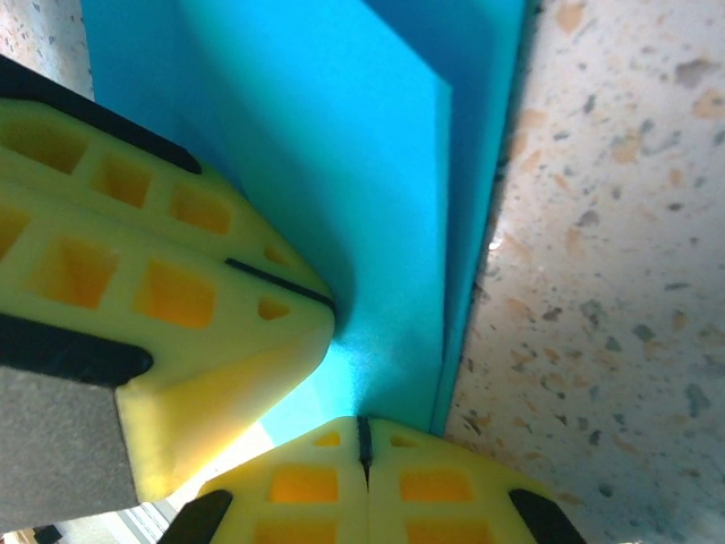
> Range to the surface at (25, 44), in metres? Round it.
0.12
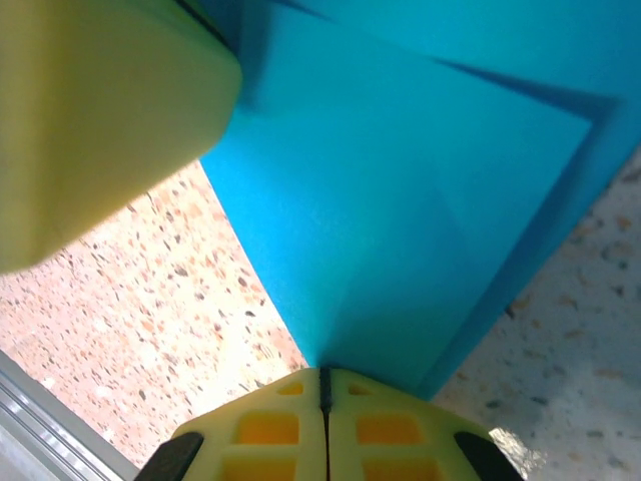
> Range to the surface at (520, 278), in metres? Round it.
0.06
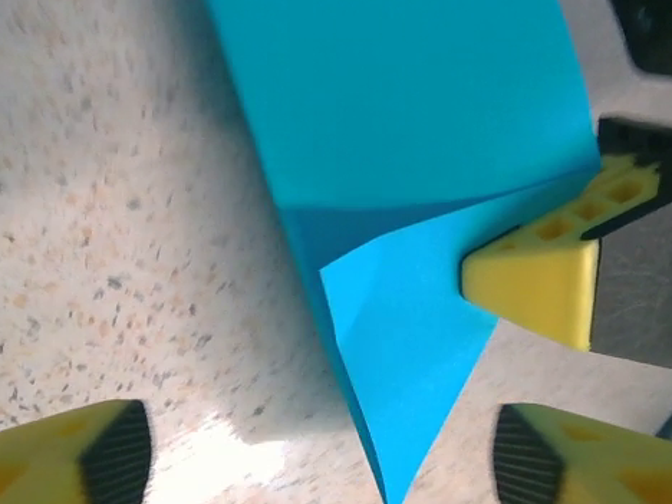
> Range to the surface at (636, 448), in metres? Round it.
0.07
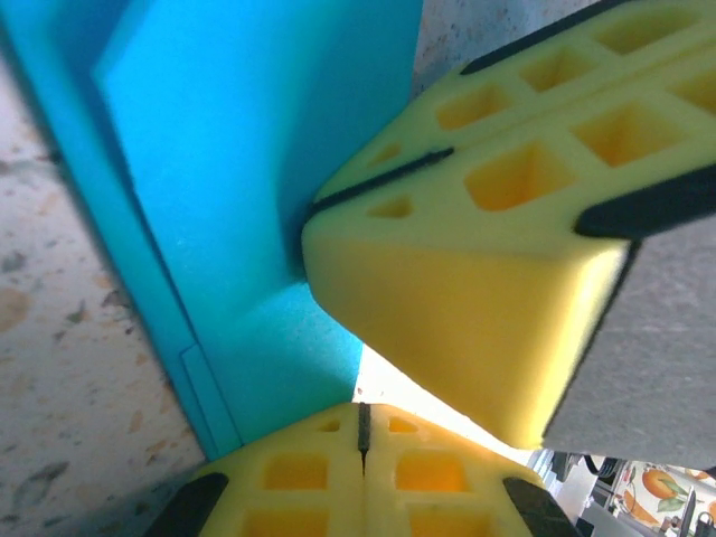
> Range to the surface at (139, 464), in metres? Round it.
0.06
